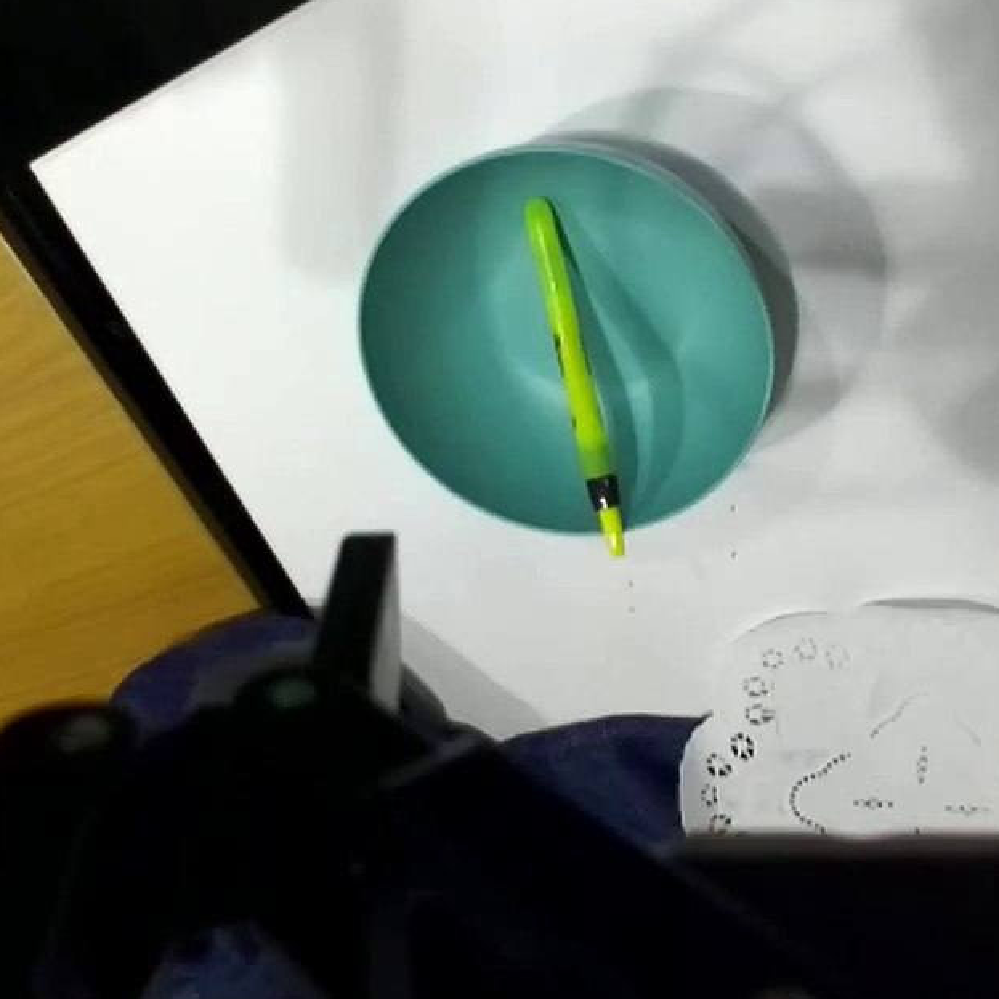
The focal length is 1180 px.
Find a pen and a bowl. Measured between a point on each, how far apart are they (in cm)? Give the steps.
Pen: pixel (573, 353), depth ≈ 51.2 cm
Bowl: pixel (443, 343), depth ≈ 54.0 cm
Gap in the image plane ≈ 5.8 cm
Depth gap = 54.0 − 51.2 = 2.8 cm
Total distance = √(gap in the image plane² + depth gap²) = √(5.8² + 2.8²) = 6.4 cm
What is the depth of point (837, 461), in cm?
53.4
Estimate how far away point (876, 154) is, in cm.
47.2
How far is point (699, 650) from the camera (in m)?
0.60
